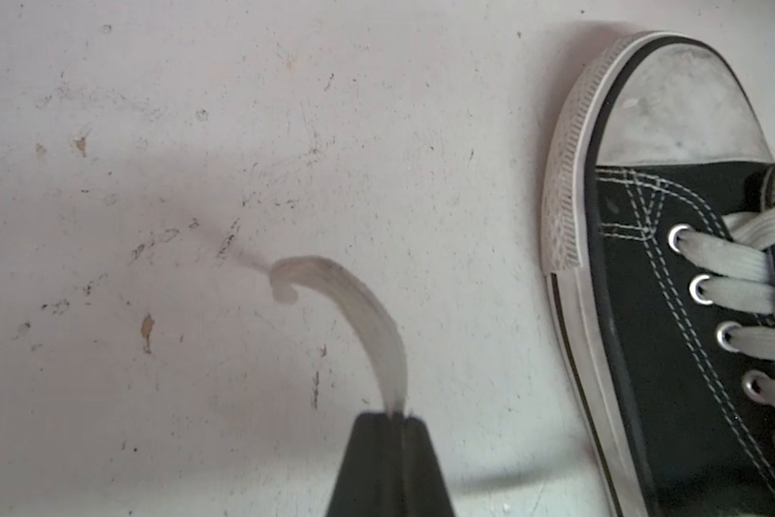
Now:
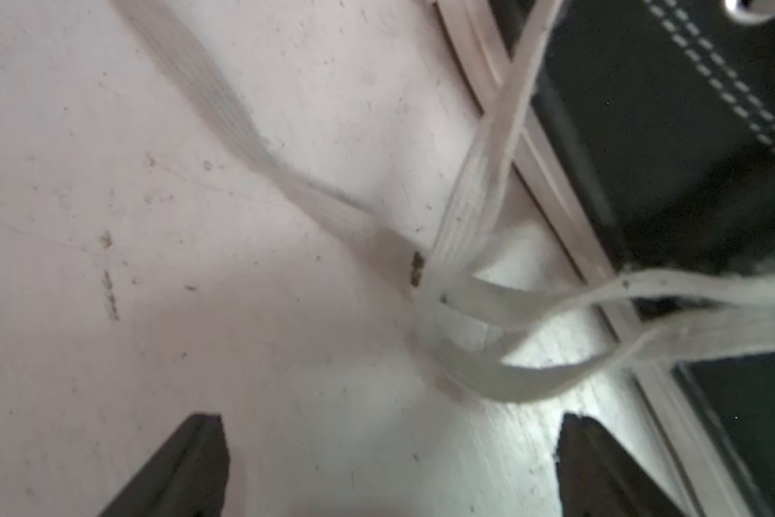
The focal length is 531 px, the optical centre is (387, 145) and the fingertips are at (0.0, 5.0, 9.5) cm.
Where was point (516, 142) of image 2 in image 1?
[588, 375]
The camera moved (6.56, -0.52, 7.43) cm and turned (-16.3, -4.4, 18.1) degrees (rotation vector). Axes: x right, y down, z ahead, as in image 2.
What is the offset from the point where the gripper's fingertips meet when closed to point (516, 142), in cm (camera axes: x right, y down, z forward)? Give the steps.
Match in image 1: (588, 375)
Lens distortion: small
Corrected for the turn = (588, 375) rotated by (16.3, 4.4, -18.1) degrees = (659, 142)
Parallax in x = 659 − 516 = 143 px
Pixels from centre = 659 − 387 = 272 px
Depth = (focal length × move right − pixels from centre × move ahead) / parallax = (531 × 6.56 − 272 × 7.43) / 143 = (3483.36 − 2020.96) / 143 = 1462.4 / 143 = 10.2 cm
Right of the camera = (x − centre x) × depth / focal length = (516 − 387) × 10.2 / 531 = 2.5 cm
Down from the camera = (y − centre y) × depth / focal length = (142 − 145) × 10.2 / 531 = -0.1 cm
From the fingertips = (right, down, depth) − fingertips = (2.5, -0.1, 10.2) − (0.0, 5.0, 9.5) = (2.5, -5.1, 0.7) cm
If I closed now, would that point be between the fingertips? no
